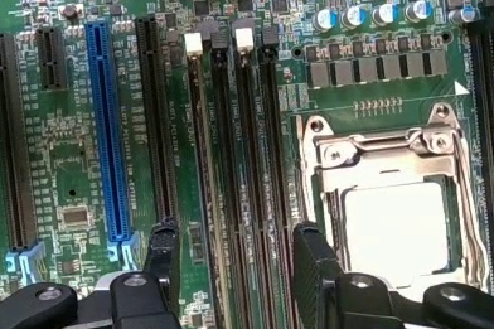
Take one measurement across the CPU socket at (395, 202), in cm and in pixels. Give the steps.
Physical span ≈ 7.3 cm
Edges: (307, 216), (472, 190)
Apparent span = √((472 - 307)² + (216 - 190)²) = 167 px
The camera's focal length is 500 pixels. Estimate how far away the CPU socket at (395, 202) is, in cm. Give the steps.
Depth = focal length · physical span / apparent span = 500 · 7.3 / 167 = 21.9 cm
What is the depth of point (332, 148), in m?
0.21
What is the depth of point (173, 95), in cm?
21.2
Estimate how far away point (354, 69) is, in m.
0.21
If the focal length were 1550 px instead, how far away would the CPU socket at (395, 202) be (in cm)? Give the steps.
Depth = focal length · physical span / apparent span = 1550 · 7.3 / 167 = 67.8 cm
